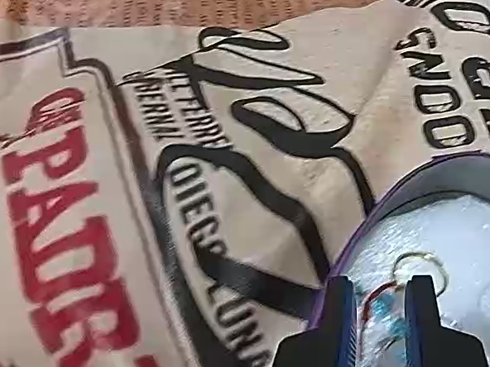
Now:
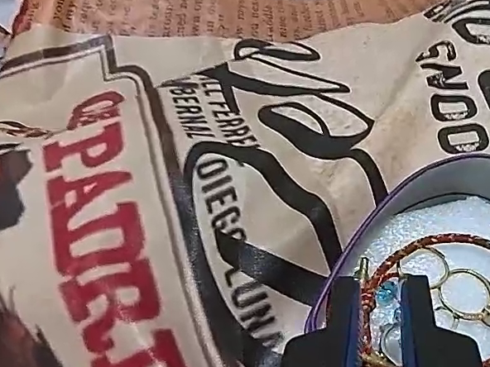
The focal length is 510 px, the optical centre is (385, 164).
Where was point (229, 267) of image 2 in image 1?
[211, 283]
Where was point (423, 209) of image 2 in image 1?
[415, 211]
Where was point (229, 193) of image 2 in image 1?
[205, 201]
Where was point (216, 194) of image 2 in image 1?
[191, 203]
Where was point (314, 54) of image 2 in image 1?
[284, 43]
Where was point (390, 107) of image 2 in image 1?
[370, 100]
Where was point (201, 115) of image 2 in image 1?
[169, 114]
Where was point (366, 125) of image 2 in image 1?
[346, 120]
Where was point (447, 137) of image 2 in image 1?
[432, 131]
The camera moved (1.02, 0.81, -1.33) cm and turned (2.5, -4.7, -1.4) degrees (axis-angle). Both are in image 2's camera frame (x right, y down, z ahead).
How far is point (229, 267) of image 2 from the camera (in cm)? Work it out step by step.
In image 1: (211, 283)
Lens distortion: too large to triangulate
Depth ≈ 17.5 cm
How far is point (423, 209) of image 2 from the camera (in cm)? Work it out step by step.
In image 1: (415, 211)
Lens distortion: small
Corrected for the turn = (415, 211) rotated by (-2.5, 4.7, 1.4) degrees = (456, 235)
Shift in x = 456 − 423 = 33 px
Pixels from centre = 456 − 385 = 71 px
Depth = (focal length × move right − pixels from centre × move ahead) / shift = (510 × 1.02 − 71 × (-1.33)) / 33 = (520.2 − (-94.43)) / 33 = 614.63 / 33 = 18.6 cm
